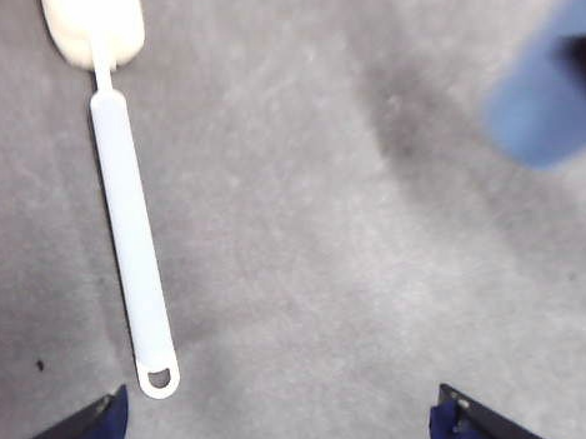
Prompt: How far in the gripper's pointing direction does the brush at pixel 129,240 lie beyond the fingertips (millimeters)?
Response: 163 millimetres

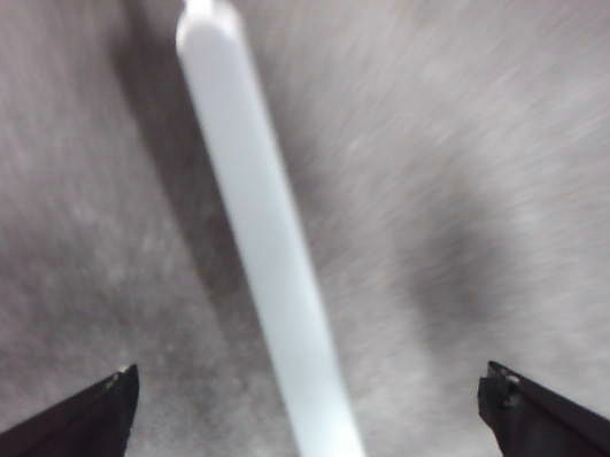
Prompt: How far in the gripper's pointing direction does the handle lie beyond the fingertips (millimeters)?
Response: 38 millimetres

